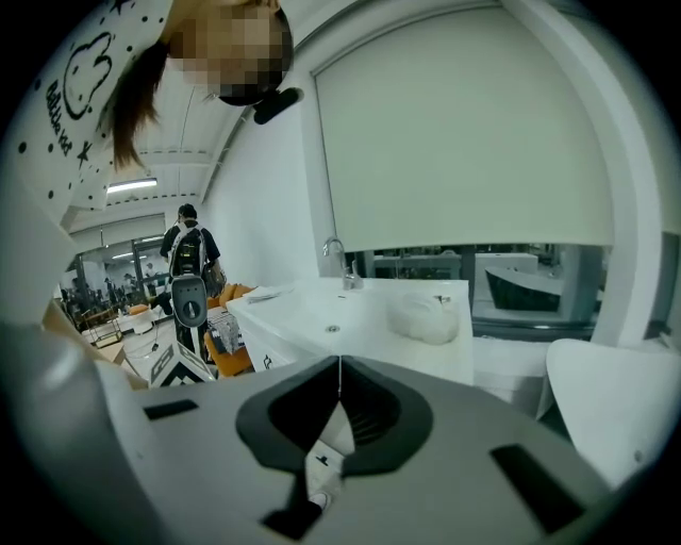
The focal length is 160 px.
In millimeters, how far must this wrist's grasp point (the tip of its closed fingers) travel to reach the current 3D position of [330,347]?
245

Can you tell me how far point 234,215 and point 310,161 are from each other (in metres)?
1.380

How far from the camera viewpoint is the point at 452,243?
64.8 cm

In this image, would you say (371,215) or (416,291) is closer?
(416,291)

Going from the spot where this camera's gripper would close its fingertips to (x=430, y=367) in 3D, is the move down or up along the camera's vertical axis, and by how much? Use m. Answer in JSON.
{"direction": "down", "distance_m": 0.110}

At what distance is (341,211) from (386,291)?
60.4 centimetres

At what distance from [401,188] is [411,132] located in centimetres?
30.5

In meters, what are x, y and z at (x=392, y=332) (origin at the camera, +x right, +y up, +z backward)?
(0.124, -0.151, -0.386)

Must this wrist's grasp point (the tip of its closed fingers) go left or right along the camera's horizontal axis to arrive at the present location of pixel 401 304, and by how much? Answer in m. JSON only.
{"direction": "right", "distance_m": 0.156}

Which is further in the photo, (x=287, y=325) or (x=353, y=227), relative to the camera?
(x=353, y=227)

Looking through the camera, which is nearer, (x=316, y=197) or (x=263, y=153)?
(x=316, y=197)

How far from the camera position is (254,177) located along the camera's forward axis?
123.5 centimetres

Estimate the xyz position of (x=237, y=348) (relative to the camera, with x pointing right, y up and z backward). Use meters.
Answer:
(-0.768, -0.551, -0.986)

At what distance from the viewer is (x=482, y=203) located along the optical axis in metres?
0.528

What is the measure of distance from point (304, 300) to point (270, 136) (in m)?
1.319

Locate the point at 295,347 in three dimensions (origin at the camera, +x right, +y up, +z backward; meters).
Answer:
(-0.112, -0.174, -0.347)

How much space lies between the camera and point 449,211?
62.4 centimetres

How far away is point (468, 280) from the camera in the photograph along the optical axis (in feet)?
2.194

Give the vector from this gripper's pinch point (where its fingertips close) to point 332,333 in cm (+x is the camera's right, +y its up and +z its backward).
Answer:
(-3.5, -18.2, -49.3)

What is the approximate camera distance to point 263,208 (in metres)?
1.223

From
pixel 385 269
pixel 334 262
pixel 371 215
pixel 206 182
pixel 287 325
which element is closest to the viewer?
pixel 287 325

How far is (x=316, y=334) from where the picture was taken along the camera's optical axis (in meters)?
0.615

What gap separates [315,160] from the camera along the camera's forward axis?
0.913m

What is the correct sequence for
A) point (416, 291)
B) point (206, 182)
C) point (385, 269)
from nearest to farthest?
point (416, 291), point (385, 269), point (206, 182)

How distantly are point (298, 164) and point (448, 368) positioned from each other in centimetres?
117.5

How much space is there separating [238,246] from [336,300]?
1.671m

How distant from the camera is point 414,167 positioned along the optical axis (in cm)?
66.3
